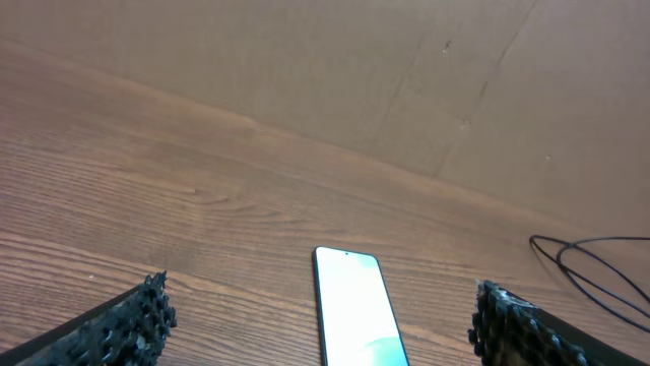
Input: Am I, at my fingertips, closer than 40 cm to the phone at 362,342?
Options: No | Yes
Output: Yes
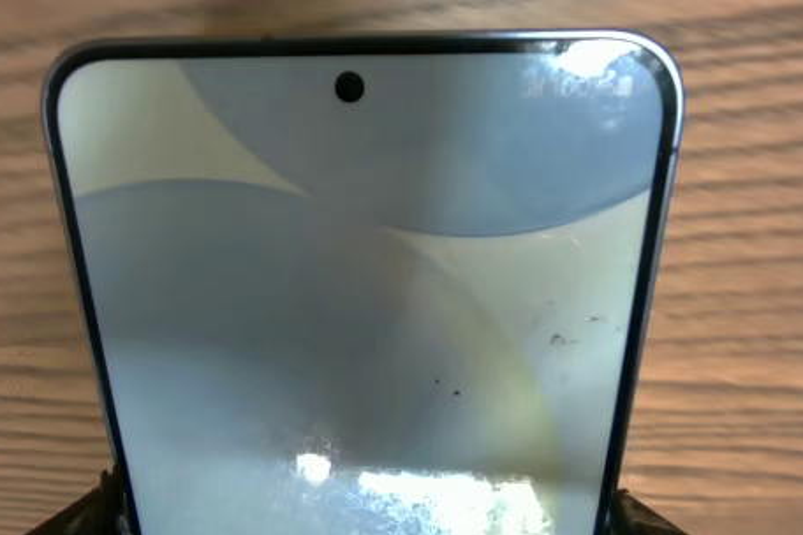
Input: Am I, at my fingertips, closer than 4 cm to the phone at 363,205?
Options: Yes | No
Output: No
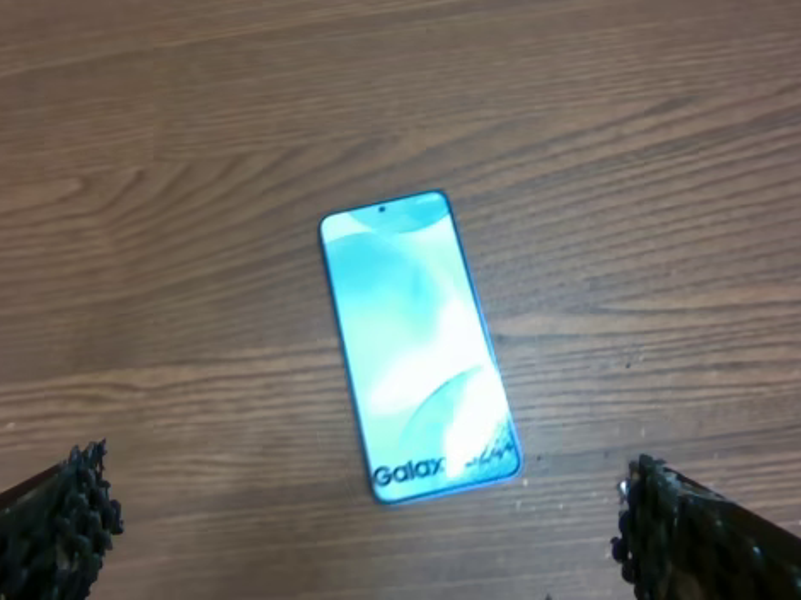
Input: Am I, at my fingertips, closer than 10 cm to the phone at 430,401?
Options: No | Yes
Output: No
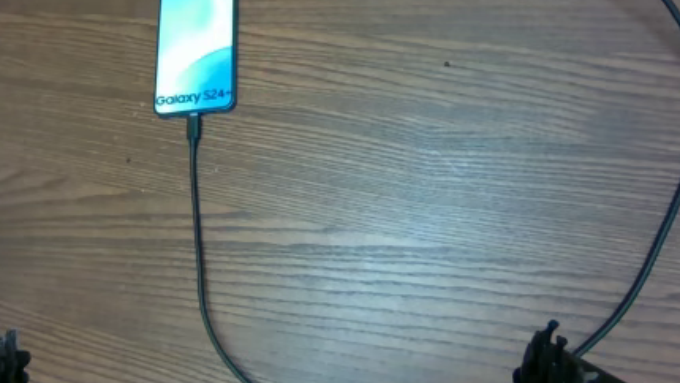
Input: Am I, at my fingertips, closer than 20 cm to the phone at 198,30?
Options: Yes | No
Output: No
